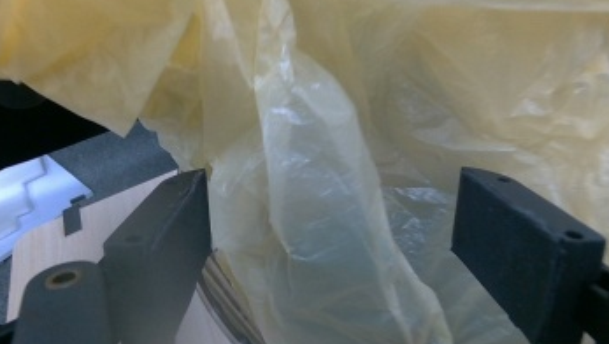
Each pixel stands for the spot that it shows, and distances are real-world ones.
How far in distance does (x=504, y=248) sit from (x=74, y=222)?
1.665 ft

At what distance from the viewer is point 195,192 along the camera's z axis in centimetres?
9.5

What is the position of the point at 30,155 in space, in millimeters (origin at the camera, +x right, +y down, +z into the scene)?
(-956, -58, 1304)

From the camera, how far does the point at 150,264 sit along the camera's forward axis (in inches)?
2.73

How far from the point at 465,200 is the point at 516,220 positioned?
1.02 inches

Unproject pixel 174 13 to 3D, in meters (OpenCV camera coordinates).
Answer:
(-0.034, -0.042, 0.099)

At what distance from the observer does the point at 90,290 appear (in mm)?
61

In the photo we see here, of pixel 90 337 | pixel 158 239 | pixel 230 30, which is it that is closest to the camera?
pixel 90 337

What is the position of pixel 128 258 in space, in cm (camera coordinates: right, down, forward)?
(-3.2, 1.6, 6.8)

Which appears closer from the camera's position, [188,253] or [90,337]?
[90,337]

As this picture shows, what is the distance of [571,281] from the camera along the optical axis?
0.243 feet

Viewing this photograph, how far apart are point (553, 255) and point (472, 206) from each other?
32mm

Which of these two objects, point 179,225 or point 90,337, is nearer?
point 90,337

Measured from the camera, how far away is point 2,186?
1499 millimetres

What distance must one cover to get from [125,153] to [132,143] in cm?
6.3

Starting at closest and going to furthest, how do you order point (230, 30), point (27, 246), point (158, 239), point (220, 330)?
point (158, 239)
point (230, 30)
point (220, 330)
point (27, 246)

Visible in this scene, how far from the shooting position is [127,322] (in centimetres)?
7.1

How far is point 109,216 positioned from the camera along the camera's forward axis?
0.47m

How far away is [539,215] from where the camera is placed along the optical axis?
0.08 metres

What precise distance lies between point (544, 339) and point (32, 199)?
5.770 ft

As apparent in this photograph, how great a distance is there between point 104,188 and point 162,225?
1589mm

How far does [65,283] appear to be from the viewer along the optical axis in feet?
0.20

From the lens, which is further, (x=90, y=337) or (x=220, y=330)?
(x=220, y=330)
